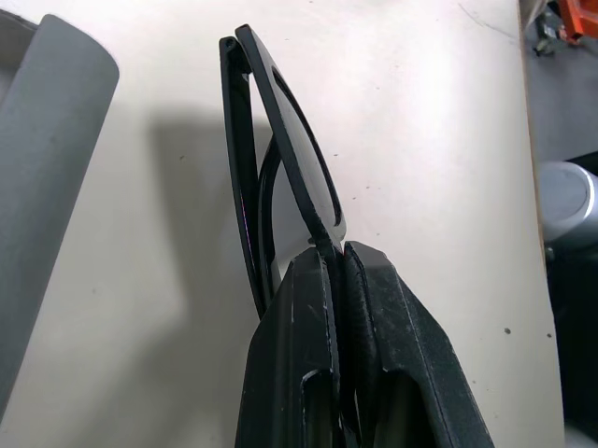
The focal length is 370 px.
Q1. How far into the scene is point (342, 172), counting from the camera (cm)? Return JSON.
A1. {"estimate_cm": 14.1}

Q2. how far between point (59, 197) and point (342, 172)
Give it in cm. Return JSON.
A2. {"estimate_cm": 9.2}

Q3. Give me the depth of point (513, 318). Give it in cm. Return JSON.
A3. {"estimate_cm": 14.0}

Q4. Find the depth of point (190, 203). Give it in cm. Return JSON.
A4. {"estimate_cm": 12.0}

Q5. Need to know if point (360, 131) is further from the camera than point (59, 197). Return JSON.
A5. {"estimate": true}

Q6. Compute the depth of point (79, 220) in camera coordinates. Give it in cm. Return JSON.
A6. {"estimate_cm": 10.8}

